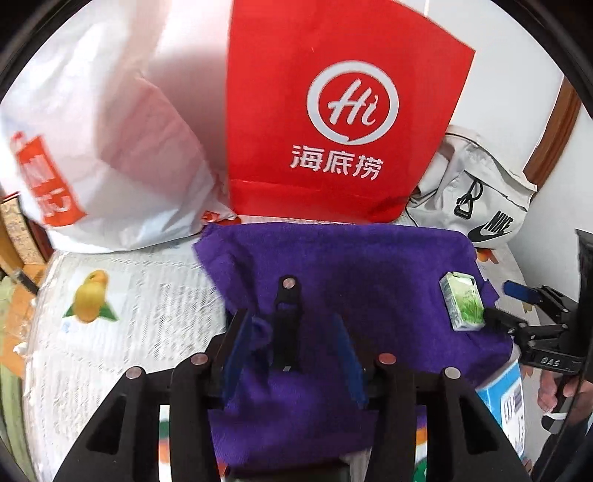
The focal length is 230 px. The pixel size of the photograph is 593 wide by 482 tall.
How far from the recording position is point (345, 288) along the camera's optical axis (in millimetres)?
232

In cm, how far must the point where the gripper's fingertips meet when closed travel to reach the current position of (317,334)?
7.9

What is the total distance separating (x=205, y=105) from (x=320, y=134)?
0.545ft

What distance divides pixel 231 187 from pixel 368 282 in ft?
0.612

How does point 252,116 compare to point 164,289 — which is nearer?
point 252,116

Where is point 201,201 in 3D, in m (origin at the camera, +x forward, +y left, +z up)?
(0.231, 0.100, 0.062)

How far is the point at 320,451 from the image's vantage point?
0.372 ft

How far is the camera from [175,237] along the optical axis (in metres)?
0.220

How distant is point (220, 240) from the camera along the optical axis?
0.199m

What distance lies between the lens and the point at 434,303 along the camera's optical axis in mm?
235

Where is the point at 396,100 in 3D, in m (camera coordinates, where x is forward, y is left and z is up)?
(0.155, -0.095, 0.143)

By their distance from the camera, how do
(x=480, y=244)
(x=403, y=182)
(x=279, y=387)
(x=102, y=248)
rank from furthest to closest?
(x=480, y=244), (x=403, y=182), (x=102, y=248), (x=279, y=387)

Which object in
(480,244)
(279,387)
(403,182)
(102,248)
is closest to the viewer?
(279,387)

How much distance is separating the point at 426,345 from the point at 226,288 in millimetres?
211

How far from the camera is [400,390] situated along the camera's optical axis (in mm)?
57

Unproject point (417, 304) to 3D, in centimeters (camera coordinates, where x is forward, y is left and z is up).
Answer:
(23.3, -14.6, -5.4)

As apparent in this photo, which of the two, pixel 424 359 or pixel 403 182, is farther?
pixel 403 182

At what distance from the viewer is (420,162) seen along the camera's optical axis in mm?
212

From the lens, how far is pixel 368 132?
186mm

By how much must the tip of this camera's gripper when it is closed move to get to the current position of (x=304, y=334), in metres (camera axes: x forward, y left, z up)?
(0.066, -0.011, -0.034)

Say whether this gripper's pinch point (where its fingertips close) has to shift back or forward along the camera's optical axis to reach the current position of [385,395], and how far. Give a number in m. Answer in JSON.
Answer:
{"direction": "back", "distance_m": 0.072}

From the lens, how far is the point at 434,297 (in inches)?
9.47

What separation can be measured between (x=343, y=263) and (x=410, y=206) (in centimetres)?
17.9

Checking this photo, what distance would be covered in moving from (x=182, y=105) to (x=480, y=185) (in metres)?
0.427

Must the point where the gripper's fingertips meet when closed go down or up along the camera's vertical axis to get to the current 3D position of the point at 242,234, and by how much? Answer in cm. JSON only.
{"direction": "up", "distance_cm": 5.6}

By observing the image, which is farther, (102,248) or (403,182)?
(403,182)

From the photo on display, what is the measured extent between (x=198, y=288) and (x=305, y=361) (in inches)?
4.82
